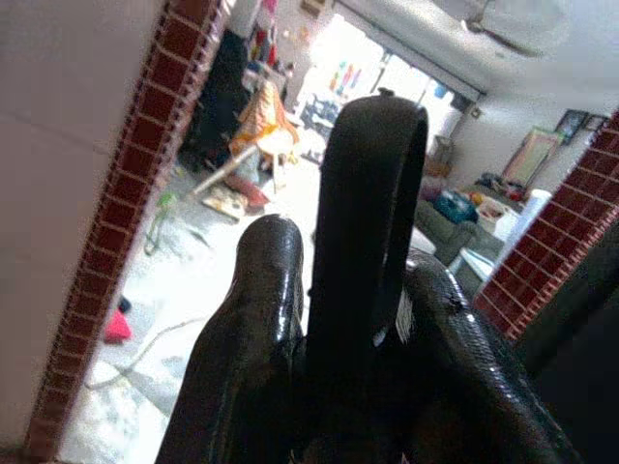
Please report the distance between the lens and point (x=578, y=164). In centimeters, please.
It's roughly 96.0 centimeters from the lens.
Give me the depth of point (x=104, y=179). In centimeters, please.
Point (x=104, y=179) sits about 61.2 centimeters away.
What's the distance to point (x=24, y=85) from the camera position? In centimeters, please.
That's 55.5 centimeters.
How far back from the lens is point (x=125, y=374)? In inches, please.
46.1 inches.
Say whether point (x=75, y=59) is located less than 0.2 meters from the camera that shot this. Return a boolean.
false
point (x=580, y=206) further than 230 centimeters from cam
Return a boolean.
false
